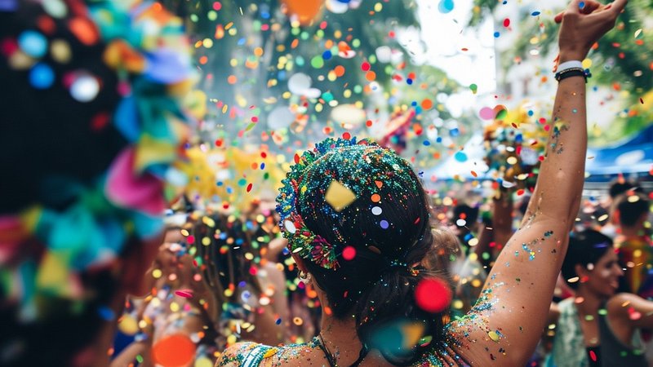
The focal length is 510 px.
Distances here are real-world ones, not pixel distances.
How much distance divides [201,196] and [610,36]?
17.0 feet

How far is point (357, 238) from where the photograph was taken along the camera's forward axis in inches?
50.8

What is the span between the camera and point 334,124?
164 inches

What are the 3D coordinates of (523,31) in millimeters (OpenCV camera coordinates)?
(3902, -3013, 10008)

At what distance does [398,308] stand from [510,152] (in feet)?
7.07

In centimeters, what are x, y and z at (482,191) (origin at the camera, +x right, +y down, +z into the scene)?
(139, 7, 450)

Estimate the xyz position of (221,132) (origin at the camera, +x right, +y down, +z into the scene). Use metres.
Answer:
(-0.77, -0.38, 3.72)

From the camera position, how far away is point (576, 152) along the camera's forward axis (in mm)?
1557

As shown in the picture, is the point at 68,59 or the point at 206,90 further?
the point at 206,90

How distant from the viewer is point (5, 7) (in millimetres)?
709

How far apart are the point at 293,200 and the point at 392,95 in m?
3.46

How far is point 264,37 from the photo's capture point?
1108cm

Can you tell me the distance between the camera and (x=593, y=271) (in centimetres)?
334

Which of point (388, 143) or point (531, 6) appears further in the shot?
point (531, 6)

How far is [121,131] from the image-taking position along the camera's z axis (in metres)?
0.77

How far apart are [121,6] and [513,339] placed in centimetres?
125

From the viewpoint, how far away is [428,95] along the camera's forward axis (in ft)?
28.4

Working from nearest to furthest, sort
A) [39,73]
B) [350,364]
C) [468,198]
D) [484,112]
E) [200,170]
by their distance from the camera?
[39,73], [350,364], [484,112], [200,170], [468,198]

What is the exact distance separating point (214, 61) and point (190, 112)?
12.3 metres

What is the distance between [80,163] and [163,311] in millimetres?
2756

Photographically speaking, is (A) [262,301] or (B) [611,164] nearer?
(A) [262,301]

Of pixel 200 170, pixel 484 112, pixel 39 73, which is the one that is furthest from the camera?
pixel 200 170

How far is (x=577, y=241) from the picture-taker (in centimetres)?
346
